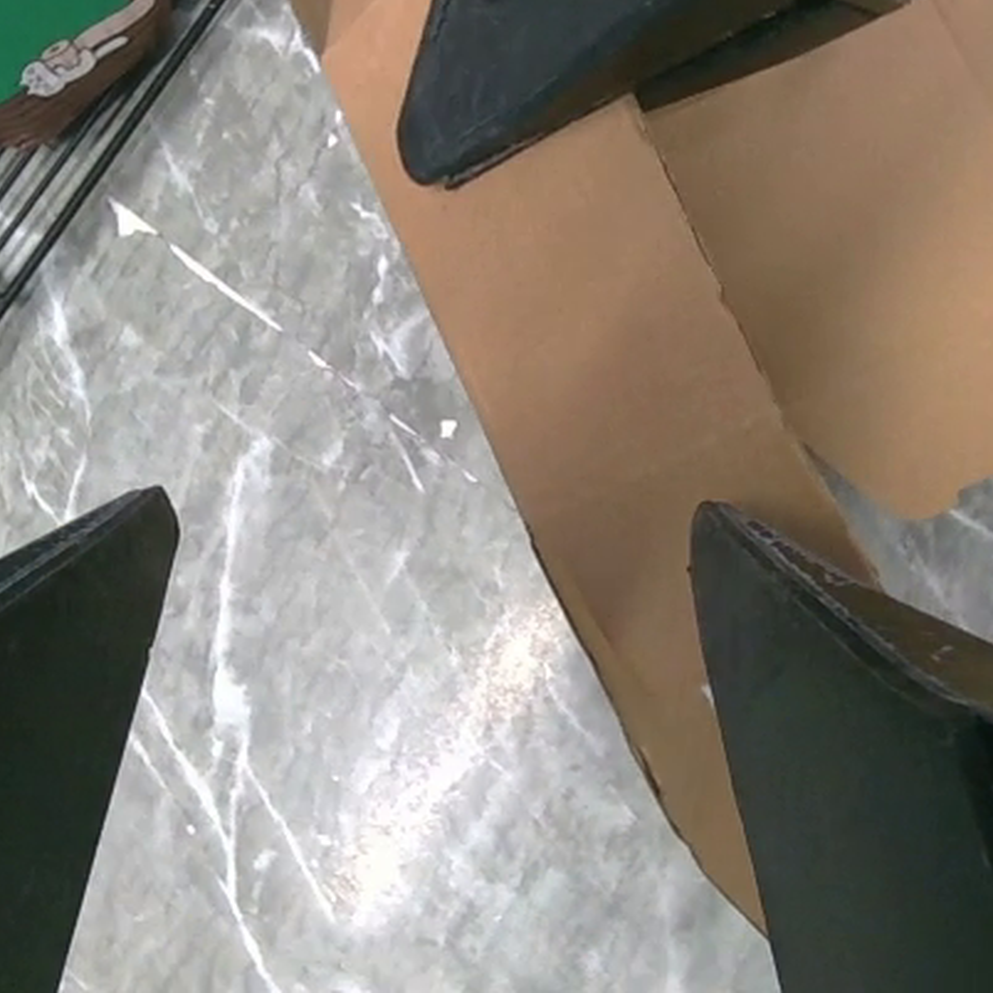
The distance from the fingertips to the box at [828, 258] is 20.0cm.
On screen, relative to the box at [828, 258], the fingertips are lower.
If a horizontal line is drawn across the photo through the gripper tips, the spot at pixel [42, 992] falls below it.
